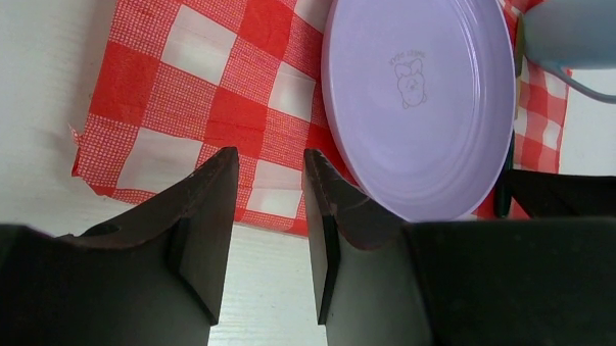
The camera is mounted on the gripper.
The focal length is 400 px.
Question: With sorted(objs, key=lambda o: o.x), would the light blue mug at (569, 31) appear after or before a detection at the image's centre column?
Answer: after

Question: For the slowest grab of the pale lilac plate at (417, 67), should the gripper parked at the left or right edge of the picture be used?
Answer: left

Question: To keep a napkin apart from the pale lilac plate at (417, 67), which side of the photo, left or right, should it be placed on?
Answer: left

